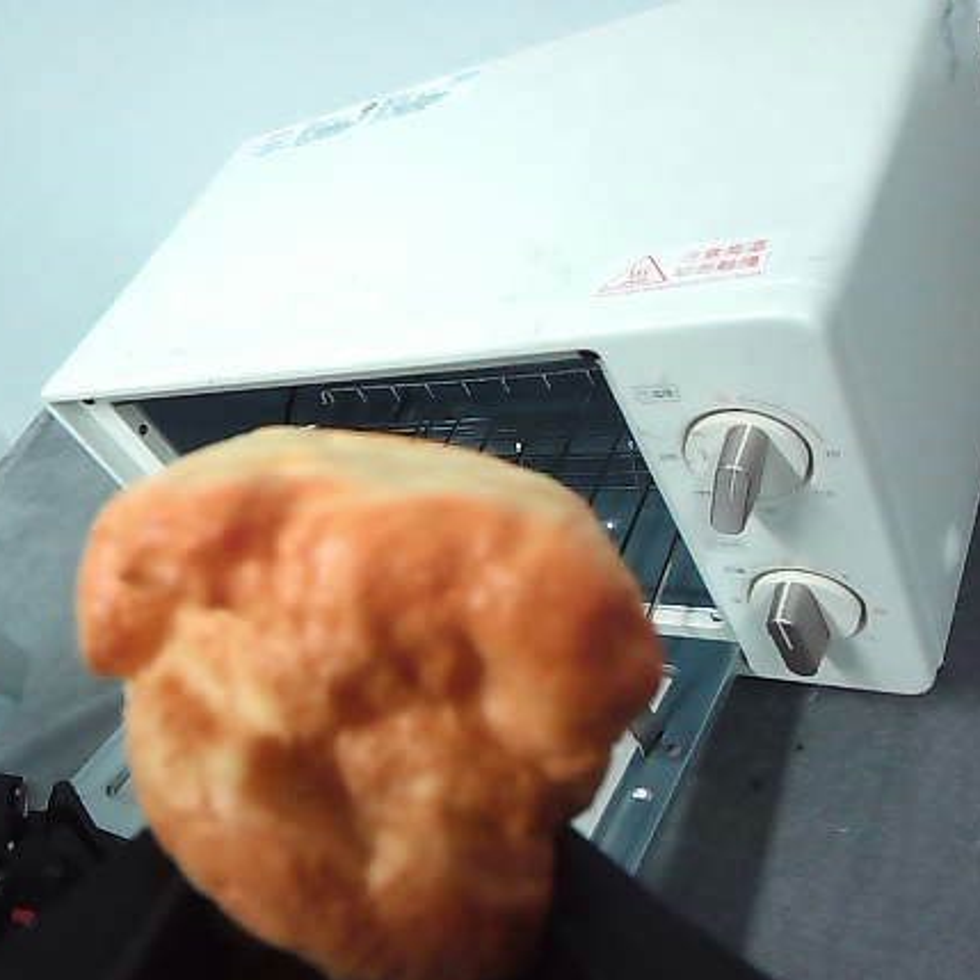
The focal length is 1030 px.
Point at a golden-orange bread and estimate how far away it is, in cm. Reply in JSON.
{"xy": [382, 640], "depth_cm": 7.7}
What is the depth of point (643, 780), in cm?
37.4
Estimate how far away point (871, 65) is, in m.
0.316
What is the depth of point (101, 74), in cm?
88.5
